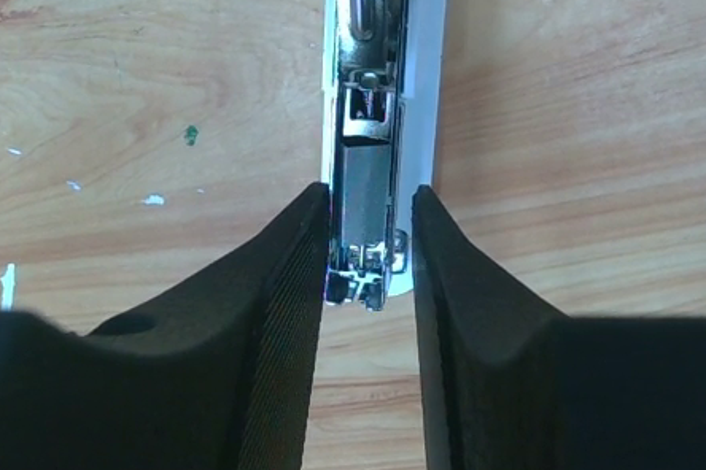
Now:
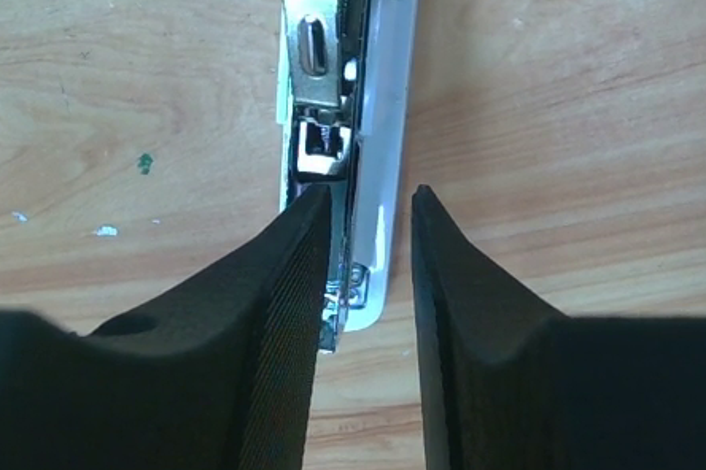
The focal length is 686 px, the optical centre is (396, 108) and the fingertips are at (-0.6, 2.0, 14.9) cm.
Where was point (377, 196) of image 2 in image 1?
[418, 161]
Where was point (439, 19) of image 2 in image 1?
out of view
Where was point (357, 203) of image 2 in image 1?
[400, 167]
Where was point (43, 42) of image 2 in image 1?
[99, 19]
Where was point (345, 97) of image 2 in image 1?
[389, 61]
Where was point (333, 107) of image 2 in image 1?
[377, 70]
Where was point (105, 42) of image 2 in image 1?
[157, 19]
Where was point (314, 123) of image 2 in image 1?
[358, 88]
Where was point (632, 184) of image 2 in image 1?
[657, 157]
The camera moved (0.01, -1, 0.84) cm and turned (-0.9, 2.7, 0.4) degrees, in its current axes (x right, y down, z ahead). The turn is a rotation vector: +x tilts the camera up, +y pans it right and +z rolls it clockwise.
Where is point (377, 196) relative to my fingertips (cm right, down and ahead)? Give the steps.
In image 1: (418, 161)
Lens distortion: small
Without the rotation = (418, 161) rotated by (0.9, -2.7, -0.4) degrees = (386, 150)
Shift in y = 150 - 196 = -46 px
Pixels from centre = 150 - 108 = 42 px
Depth = (focal length * move down - pixels from centre * move ahead) / shift = (686 * (-1) - 42 * 0.84) / (-46) = (-686 - 35.28) / (-46) = -721.28 / (-46) = 15.7 cm
Right of the camera = (x - centre x) * depth / focal length = (377 - 396) * 15.7 / 686 = -0.4 cm
Down from the camera = (y - centre y) * depth / focal length = (196 - 108) * 15.7 / 686 = 2.0 cm
Offset = (right, down, depth) - fingertips = (-0.4, 2.0, 15.7) - (-0.6, 2.0, 14.9) = (0.2, 0.0, 0.8) cm
Between the fingers? yes
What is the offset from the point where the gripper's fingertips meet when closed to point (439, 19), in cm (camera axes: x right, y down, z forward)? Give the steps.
In image 1: out of view, so can't triangulate
Estimated depth ≈ 16.6 cm
Right of the camera = (x - centre x) * depth / focal length = (439 - 396) * 16.6 / 686 = 1.0 cm
Down from the camera = (y - centre y) * depth / focal length = (19 - 108) * 16.6 / 686 = -2.2 cm
Offset = (right, down, depth) - fingertips = (1.0, -2.2, 16.6) - (-0.6, 2.0, 14.9) = (1.6, -4.2, 1.7) cm
Between the fingers? no
